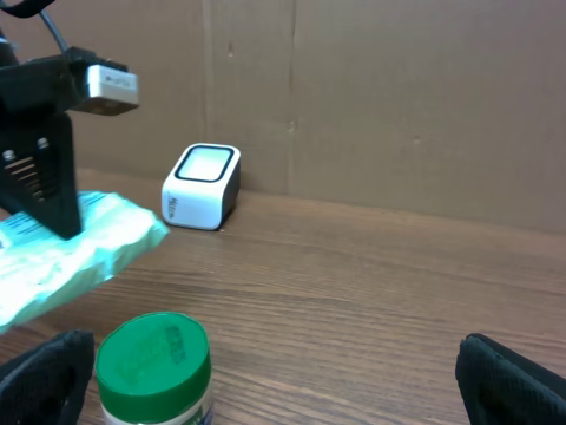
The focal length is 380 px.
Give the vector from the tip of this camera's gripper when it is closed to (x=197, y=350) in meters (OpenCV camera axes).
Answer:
(-0.043, 0.037, 0.103)

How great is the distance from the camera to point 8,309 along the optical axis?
193 millimetres

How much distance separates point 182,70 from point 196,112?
0.07 meters

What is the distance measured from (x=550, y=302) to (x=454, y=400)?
0.20m

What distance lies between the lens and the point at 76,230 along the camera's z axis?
24.1 centimetres

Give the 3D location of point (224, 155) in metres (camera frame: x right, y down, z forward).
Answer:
(-0.086, -0.085, 0.565)

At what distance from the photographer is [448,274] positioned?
0.46m

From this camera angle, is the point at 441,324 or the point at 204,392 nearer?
the point at 204,392

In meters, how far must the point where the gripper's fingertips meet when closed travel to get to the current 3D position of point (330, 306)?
0.31

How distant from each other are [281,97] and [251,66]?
0.212 ft

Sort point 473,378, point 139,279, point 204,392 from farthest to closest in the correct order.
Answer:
point 139,279 > point 204,392 > point 473,378

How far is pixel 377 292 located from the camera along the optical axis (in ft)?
1.37

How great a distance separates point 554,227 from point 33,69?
64.5 centimetres

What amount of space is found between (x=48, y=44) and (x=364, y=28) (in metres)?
0.55

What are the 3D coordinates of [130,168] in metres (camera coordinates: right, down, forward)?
(-0.292, -0.085, 0.725)

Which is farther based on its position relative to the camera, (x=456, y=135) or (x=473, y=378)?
(x=456, y=135)

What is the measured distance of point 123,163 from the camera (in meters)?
0.73

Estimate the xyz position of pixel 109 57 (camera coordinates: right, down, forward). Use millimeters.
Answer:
(-297, -265, 644)

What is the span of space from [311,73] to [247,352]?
40.6 cm

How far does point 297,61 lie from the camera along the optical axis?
563mm

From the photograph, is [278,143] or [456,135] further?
[278,143]

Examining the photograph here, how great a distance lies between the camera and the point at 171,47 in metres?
0.61

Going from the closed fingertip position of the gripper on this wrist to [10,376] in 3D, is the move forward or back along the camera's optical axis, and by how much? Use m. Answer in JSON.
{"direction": "back", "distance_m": 0.027}

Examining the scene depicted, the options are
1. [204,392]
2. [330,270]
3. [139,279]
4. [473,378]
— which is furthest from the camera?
[330,270]

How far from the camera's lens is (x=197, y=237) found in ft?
1.68

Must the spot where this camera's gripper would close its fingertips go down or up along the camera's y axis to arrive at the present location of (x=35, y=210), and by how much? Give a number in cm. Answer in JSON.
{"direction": "up", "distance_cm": 3.6}

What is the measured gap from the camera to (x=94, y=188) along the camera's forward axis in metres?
0.66
